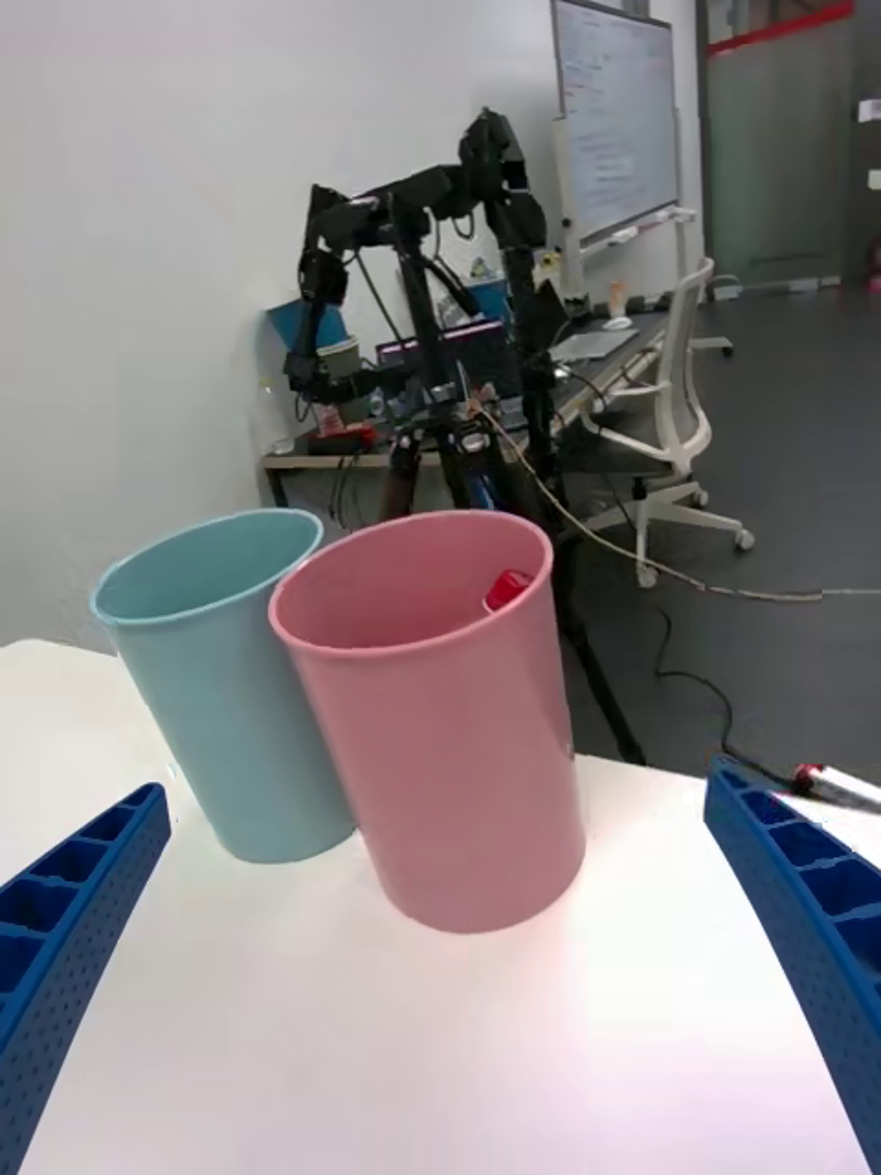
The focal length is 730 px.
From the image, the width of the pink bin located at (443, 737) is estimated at 13.8 centimetres.
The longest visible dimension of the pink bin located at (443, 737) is 26.8 centimetres.
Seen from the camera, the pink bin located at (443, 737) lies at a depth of 36.9 centimetres.
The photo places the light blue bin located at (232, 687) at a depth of 45.9 centimetres.
